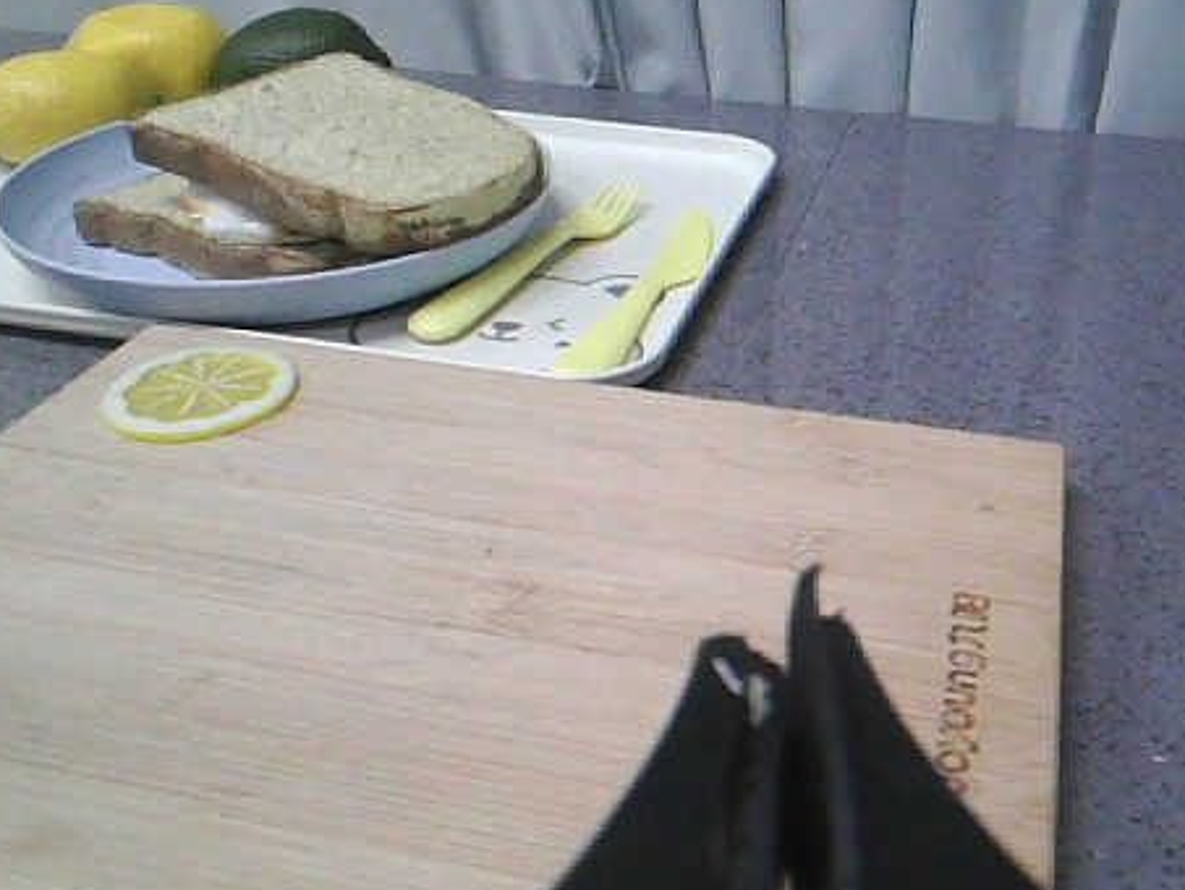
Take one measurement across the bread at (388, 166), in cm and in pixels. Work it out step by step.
True size ≈ 14.3 cm
Endpoints: (199, 97), (514, 212)
Size in pixels = sqrt((514 - 199)^2 + (212 - 97)^2) = 335 px
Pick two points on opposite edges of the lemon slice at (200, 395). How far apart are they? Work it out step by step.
True size ≈ 5.9 cm
Endpoints: (105, 395), (291, 395)
Size in pixels = 291 - 105 = 186 px
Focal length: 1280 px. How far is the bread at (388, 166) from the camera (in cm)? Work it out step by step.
Distance from the camera = focal length * true size / size in pixels = 1280 * 14.3 / 335 = 54.6 cm
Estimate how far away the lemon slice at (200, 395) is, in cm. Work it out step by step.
Distance from the camera = focal length * true size / size in pixels = 1280 * 5.9 / 186 = 40.6 cm
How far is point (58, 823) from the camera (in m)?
0.281
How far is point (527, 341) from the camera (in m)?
0.499
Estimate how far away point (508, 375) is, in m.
0.448
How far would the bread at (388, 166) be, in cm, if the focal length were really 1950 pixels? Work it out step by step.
Distance from the camera = focal length * true size / size in pixels = 1950 * 14.3 / 335 = 83.2 cm
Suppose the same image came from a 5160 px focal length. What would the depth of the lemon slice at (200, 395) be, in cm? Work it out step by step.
Distance from the camera = focal length * true size / size in pixels = 5160 * 5.9 / 186 = 163.7 cm
